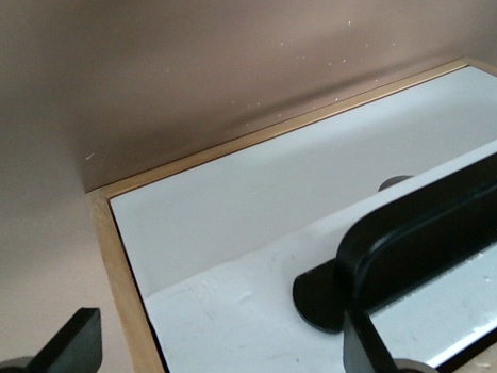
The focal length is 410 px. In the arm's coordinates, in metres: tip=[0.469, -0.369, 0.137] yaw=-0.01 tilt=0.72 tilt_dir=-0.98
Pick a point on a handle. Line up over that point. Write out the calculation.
Handle: pixel (460, 212)
Where the gripper would land: (132, 136)
Offset right in the image ≈ 0.125 m
Offset up in the image ≈ 0.005 m (measured parallel to the ground, though from here the point appears below the landing spot)
Image right, in the arm's axes = (cos(yaw), sin(yaw)) = (cos(-0.01), sin(-0.01)) = (1.000, -0.010)
Image up, in the arm's axes = (-sin(yaw), cos(yaw)) = (0.010, 1.000)
Move = offset right · image right + offset up · image up = 0.125 · (1.000, -0.010) + 0.005 · (0.010, 1.000) = (0.125, 0.004) m
Goal = tip + move = (0.469, -0.369) + (0.125, 0.004) = (0.594, -0.365) m
Distance to move = √(0.125² + 0.004²) = 0.125 m
Lined up before the move (within 0.02 m)? 0.125 ≥ 0.02, so no
